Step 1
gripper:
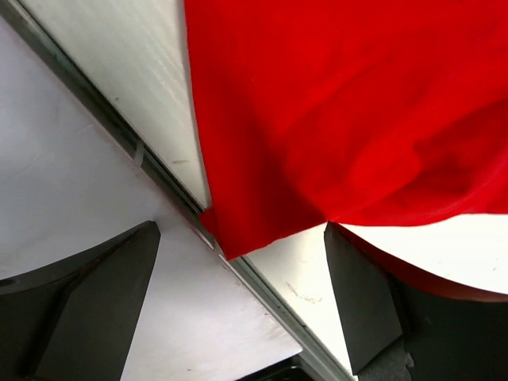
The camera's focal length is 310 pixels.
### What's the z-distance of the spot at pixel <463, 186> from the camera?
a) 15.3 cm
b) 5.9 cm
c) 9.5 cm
a) 15.3 cm

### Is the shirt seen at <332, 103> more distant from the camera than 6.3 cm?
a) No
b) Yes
b) Yes

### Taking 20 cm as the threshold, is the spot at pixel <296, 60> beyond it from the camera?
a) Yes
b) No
b) No

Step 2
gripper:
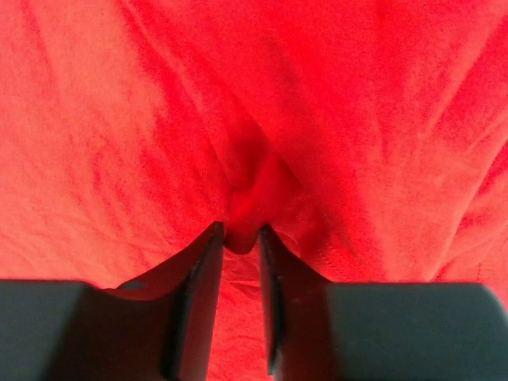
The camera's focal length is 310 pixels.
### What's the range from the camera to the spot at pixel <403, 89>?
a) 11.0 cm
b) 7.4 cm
a) 11.0 cm

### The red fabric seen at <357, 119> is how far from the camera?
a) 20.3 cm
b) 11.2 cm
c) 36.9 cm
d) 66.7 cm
b) 11.2 cm

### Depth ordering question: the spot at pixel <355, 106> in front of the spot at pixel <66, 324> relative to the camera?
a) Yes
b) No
b) No

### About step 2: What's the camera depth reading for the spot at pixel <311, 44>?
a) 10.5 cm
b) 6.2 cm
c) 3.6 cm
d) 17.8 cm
a) 10.5 cm

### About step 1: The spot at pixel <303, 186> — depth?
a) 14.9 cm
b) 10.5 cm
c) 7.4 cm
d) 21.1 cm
a) 14.9 cm

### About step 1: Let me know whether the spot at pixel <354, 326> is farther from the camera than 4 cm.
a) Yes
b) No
a) Yes

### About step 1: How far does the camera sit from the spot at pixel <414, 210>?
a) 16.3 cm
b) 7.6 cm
a) 16.3 cm

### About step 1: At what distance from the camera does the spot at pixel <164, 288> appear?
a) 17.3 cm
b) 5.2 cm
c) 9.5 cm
a) 17.3 cm

